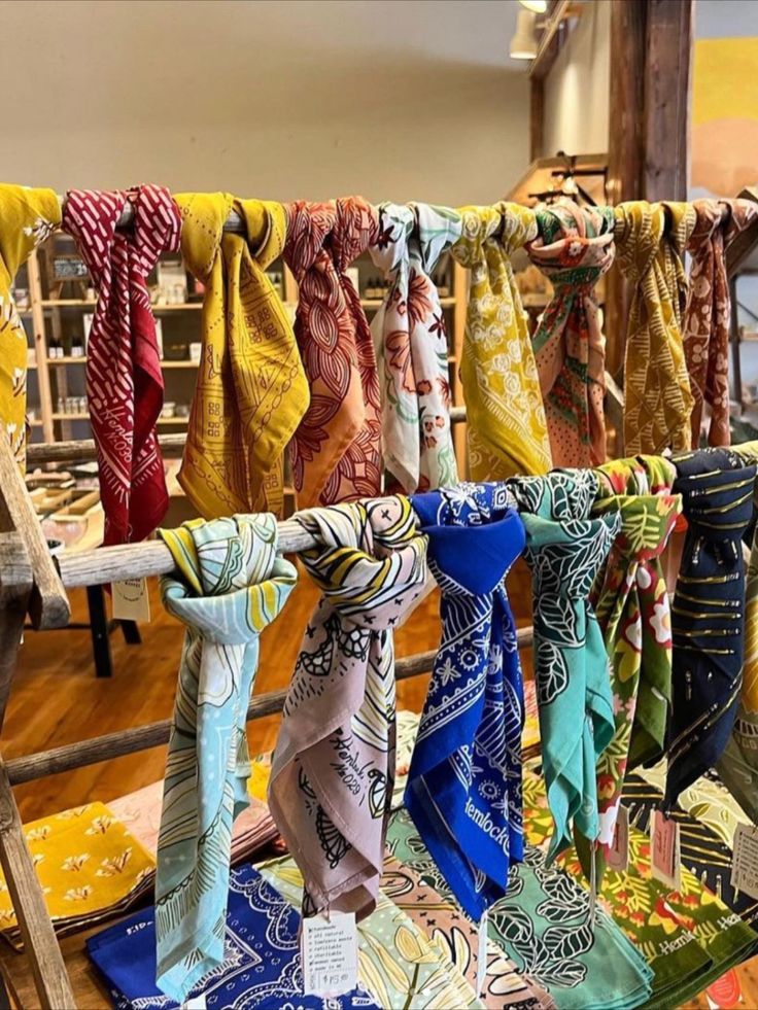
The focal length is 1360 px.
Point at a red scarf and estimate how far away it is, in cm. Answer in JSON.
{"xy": [125, 349], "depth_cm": 138.5}
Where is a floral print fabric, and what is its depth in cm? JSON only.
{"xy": [471, 697], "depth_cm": 134.3}
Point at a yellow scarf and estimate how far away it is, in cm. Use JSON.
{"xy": [240, 359], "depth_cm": 142.2}
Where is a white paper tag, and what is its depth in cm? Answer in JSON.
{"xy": [330, 953], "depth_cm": 134.6}
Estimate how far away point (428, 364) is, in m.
1.54
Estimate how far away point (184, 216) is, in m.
1.38
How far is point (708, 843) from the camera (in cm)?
197.5
